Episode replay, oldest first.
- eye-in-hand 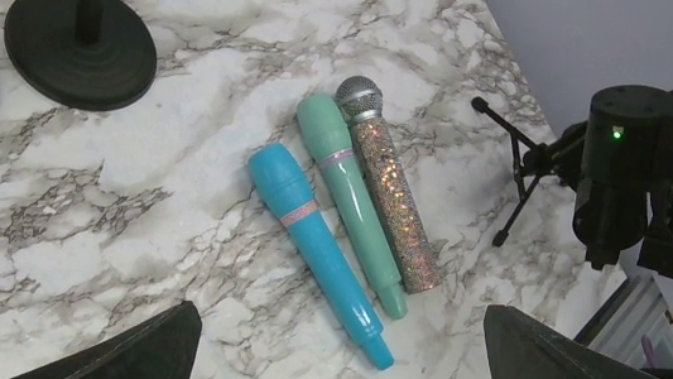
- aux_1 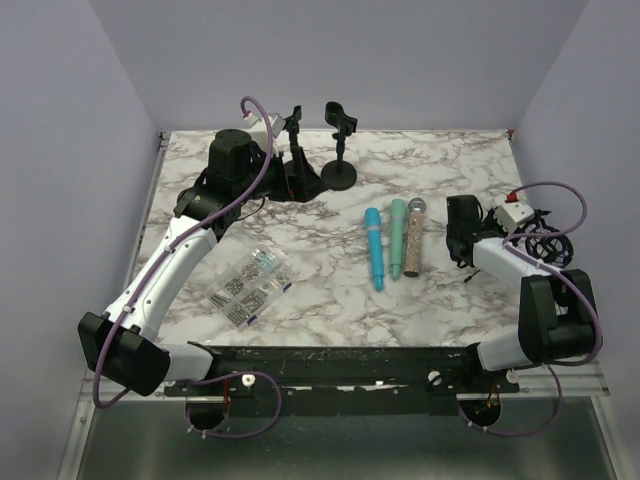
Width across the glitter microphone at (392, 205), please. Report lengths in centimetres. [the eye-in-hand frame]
4.0
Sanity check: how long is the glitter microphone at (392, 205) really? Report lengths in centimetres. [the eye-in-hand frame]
23.0
